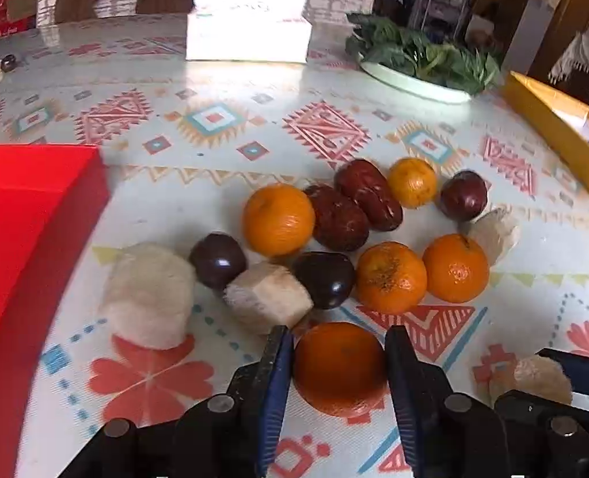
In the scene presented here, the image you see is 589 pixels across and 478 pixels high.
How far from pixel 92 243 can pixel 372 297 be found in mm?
147

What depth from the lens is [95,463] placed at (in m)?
0.056

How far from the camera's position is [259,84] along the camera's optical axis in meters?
0.326

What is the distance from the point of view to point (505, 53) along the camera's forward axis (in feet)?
8.145

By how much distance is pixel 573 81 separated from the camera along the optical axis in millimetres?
1239

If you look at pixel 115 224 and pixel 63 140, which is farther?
pixel 63 140

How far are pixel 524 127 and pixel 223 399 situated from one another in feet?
1.576

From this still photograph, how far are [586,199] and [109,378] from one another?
433 mm

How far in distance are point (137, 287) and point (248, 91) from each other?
0.247 metres

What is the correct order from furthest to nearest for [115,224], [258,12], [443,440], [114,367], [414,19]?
[414,19], [258,12], [115,224], [114,367], [443,440]

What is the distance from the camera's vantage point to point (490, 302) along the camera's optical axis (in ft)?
0.573

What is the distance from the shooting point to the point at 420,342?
0.154 metres

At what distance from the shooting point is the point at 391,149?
272 mm

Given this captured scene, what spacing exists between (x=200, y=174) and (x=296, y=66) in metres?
0.232

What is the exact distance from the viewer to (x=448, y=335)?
6.23 inches

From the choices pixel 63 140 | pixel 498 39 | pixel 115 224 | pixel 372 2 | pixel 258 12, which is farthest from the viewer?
pixel 498 39

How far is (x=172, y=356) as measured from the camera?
13.6 centimetres

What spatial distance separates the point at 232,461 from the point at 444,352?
119 mm

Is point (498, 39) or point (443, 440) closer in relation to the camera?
point (443, 440)

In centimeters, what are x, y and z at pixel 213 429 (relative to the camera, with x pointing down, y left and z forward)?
(4.2, 1.9, 7.0)

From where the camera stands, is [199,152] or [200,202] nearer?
[200,202]

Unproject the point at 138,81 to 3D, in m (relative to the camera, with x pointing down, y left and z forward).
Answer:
(-0.159, 0.163, 0.311)

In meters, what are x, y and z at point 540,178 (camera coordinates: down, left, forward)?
(-0.063, -0.247, 0.291)
